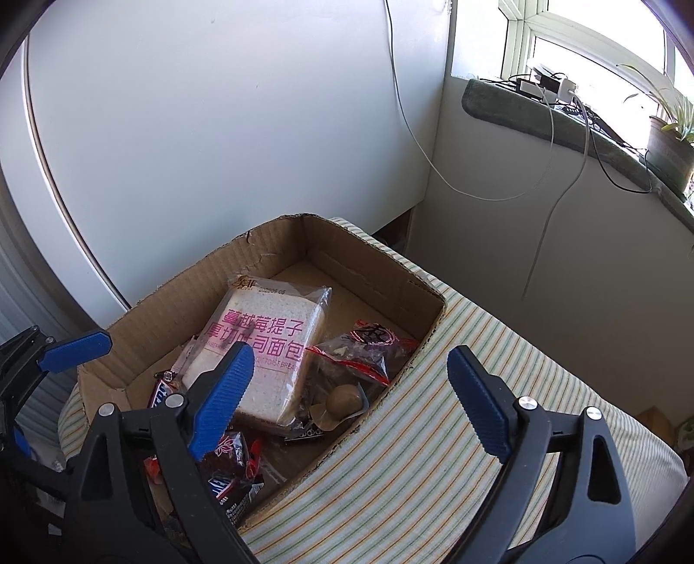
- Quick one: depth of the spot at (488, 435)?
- 66 mm
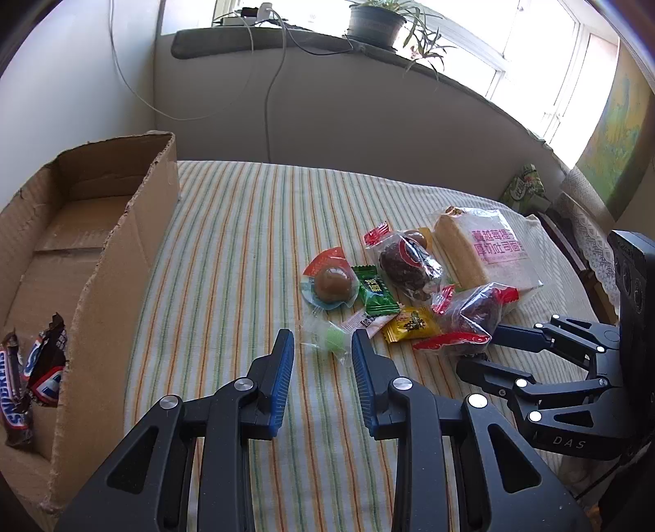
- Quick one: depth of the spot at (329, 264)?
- 170 mm
